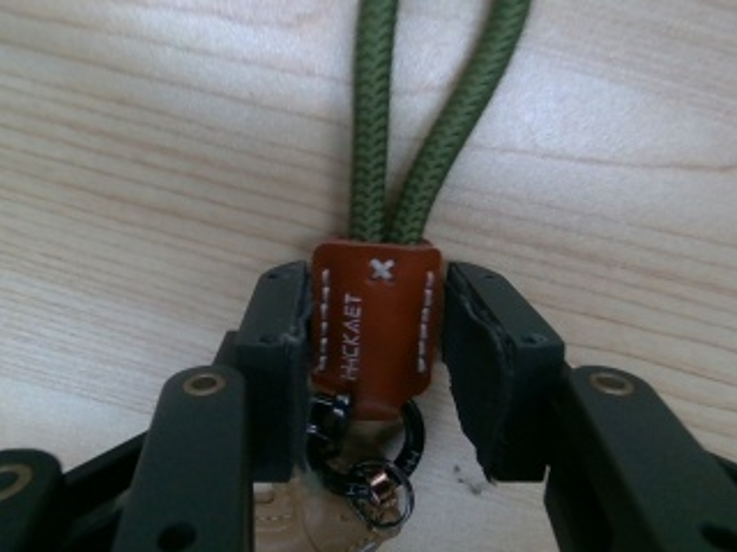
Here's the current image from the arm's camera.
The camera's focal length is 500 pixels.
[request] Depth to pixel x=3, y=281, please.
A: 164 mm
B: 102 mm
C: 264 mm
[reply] B
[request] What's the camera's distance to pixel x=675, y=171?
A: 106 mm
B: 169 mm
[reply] A
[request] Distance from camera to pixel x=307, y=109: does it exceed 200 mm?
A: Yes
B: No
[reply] B
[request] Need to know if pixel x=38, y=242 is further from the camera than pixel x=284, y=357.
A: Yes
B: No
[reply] A
